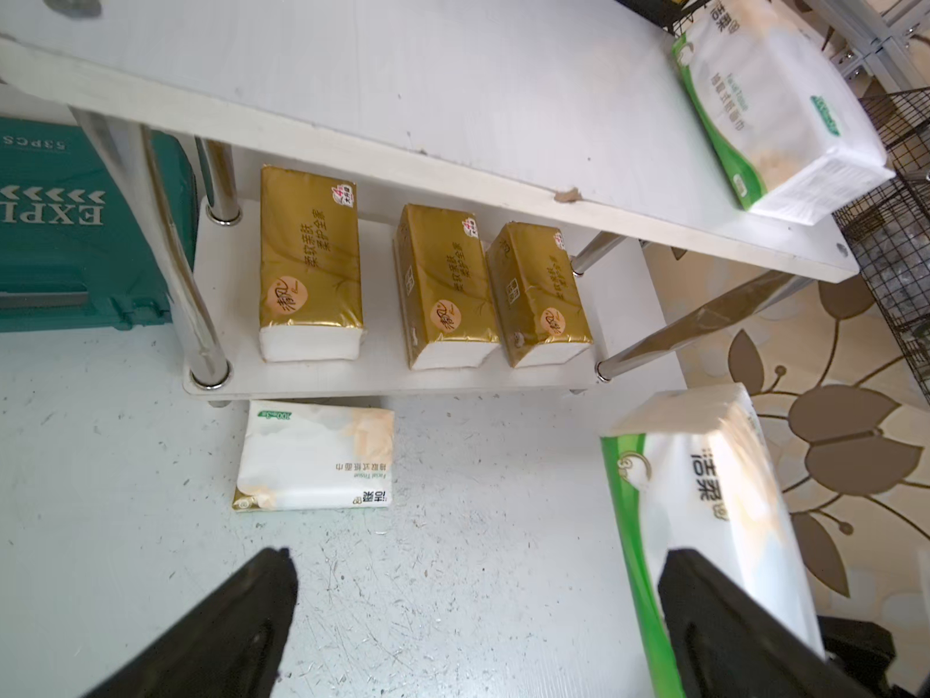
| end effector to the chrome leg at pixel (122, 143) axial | 0.084 m |
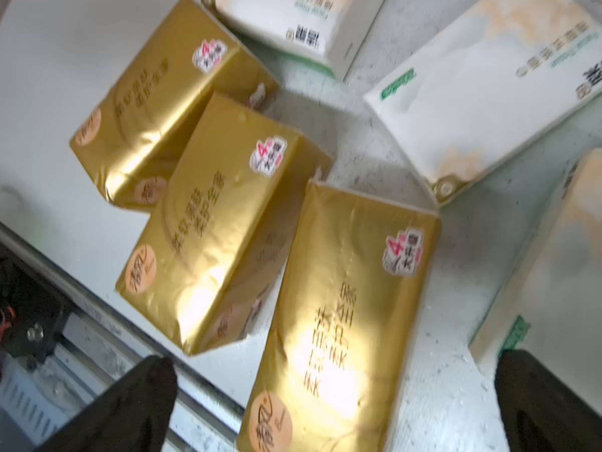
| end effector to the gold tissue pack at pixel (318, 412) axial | 0.050 m |
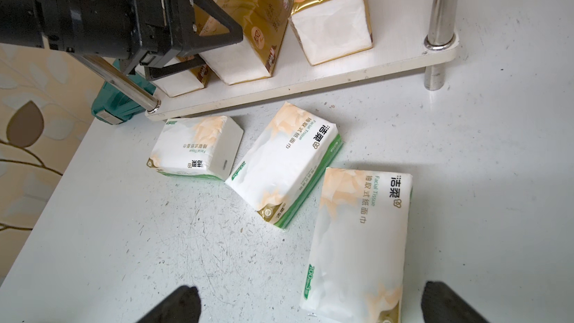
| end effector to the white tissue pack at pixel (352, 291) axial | 0.074 m |
